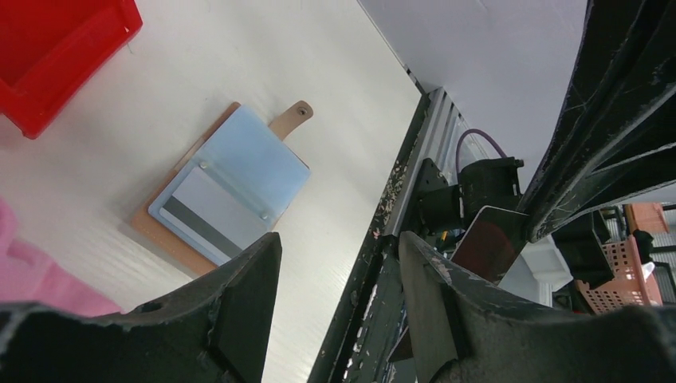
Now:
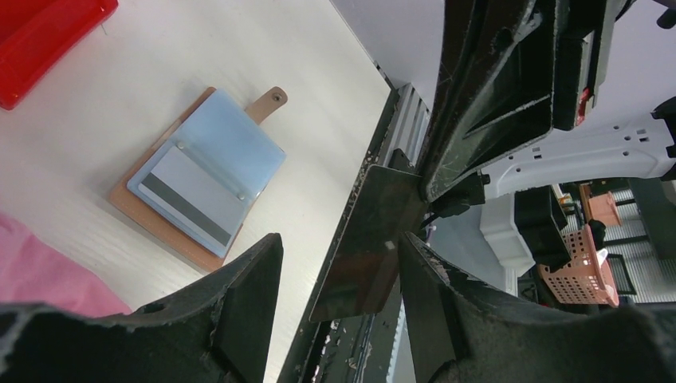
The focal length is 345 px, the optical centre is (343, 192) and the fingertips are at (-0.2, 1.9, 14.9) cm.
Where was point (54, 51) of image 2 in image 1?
[78, 77]
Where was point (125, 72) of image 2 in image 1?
[149, 91]
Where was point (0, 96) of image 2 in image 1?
[23, 125]
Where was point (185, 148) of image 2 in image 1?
[207, 168]
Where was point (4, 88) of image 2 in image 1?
[26, 119]
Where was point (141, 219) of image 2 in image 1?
[162, 244]
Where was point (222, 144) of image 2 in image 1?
[245, 162]
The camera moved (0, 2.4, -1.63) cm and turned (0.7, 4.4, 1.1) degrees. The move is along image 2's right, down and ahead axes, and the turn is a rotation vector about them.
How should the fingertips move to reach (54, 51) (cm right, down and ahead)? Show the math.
In image 1: (78, 77)
Lens distortion: small
Corrected for the turn = (78, 77) rotated by (-0.7, -4.4, -1.1) degrees = (32, 80)
Shift in y = 80 - 51 = 29 px
Pixels from centre = 80 - 192 = -112 px
Depth = (focal length × move down - pixels from centre × move ahead) / shift = (345 × 2.4 - (-112) × (-1.63)) / 29 = (828 - 182.56) / 29 = 645.44 / 29 = 22.3 cm
Right of the camera ≈ -18.9 cm
Down from the camera ≈ -9.2 cm
Offset = (right, down, depth) - fingertips = (-18.9, -9.2, 22.3) - (-0.2, 1.9, 14.9) = (-18.7, -11.1, 7.4) cm
Would the fingertips close on that exact spot? no
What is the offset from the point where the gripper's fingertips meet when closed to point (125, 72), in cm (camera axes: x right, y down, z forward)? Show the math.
In image 1: (149, 91)
Lens distortion: small
Corrected for the turn = (149, 91) rotated by (-0.7, -4.4, -1.1) degrees = (111, 95)
Shift in y = 95 - 72 = 23 px
Pixels from centre = 95 - 192 = -97 px
Depth = (focal length × move down - pixels from centre × move ahead) / shift = (345 × 2.4 - (-97) × (-1.63)) / 23 = (828 - 158.11) / 23 = 669.89 / 23 = 29.1 cm
Right of the camera ≈ -18.6 cm
Down from the camera ≈ -10.3 cm
Offset = (right, down, depth) - fingertips = (-18.6, -10.3, 29.1) - (-0.2, 1.9, 14.9) = (-18.4, -12.2, 14.2) cm
Would the fingertips close on that exact spot? no
